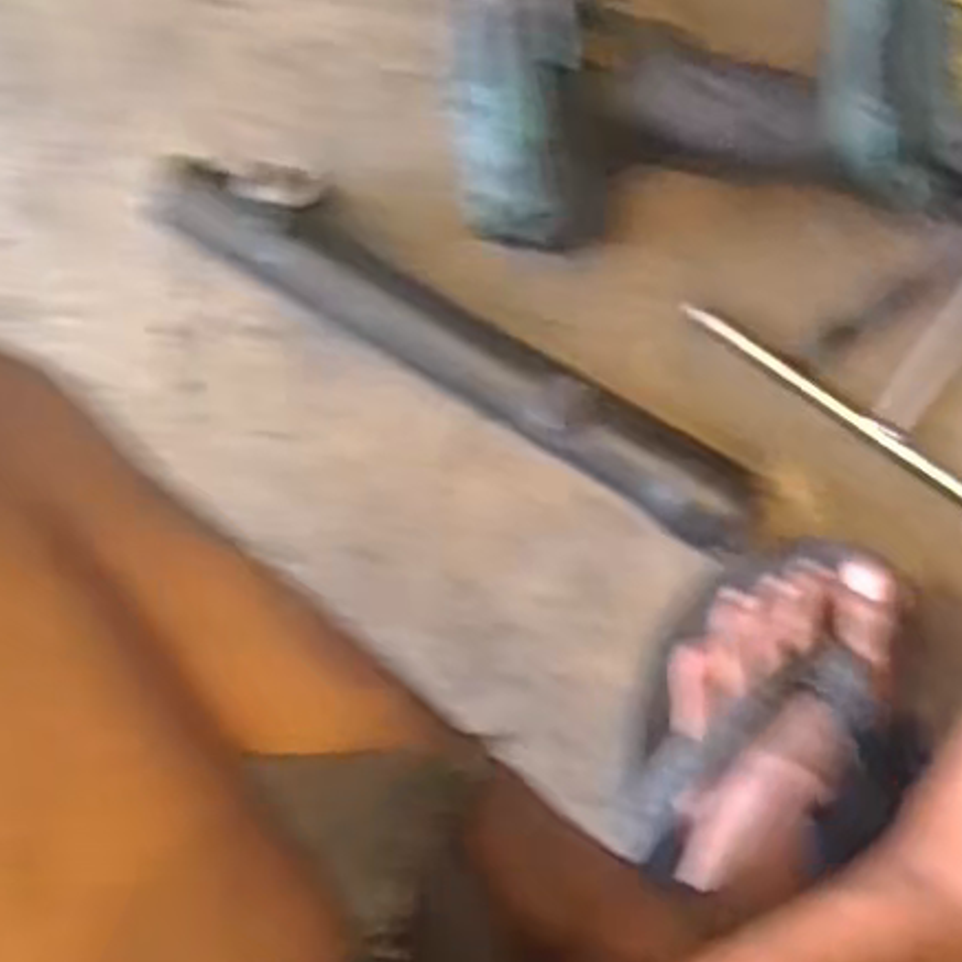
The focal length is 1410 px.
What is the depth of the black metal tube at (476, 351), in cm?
63.0
